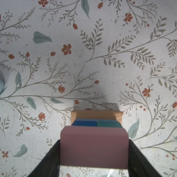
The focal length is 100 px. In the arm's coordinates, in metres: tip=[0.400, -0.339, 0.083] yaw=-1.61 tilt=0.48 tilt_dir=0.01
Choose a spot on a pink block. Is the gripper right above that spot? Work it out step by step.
Pink block: pixel (93, 138)
Going straight down, the gripper lands at: (92, 146)
Error right in the picture: about 0.001 m
Error up in the picture: about 0.011 m
Picture right, in the arm's axes = (cos(yaw), sin(yaw)) = (cos(-1.61), sin(-1.61)) = (-0.039, -0.999)
Picture up, in the arm's axes = (-sin(yaw), cos(yaw)) = (0.999, -0.039)
Move = error right * picture right + error up * picture up = 0.001 * (-0.039, -0.999) + 0.011 * (0.999, -0.039) = (0.011, -0.001) m
Target = tip + move = (0.400, -0.339) + (0.011, -0.001) = (0.411, -0.340) m
Distance to move = sqrt(0.011^2 + (-0.001)^2) = 0.011 m
Lined up (within 0.02 m)? 0.011 < 0.02, so yes
